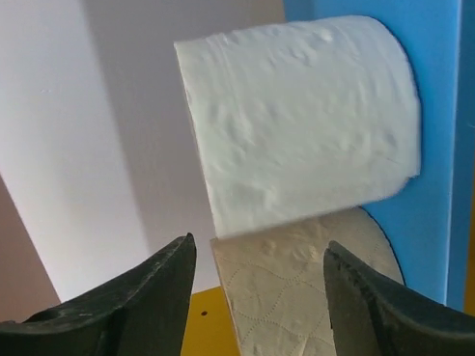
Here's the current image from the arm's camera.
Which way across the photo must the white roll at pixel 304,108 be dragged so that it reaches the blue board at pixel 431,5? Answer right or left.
Right

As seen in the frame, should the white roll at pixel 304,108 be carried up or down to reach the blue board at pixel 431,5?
Up

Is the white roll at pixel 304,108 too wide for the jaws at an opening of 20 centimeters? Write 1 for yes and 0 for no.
0

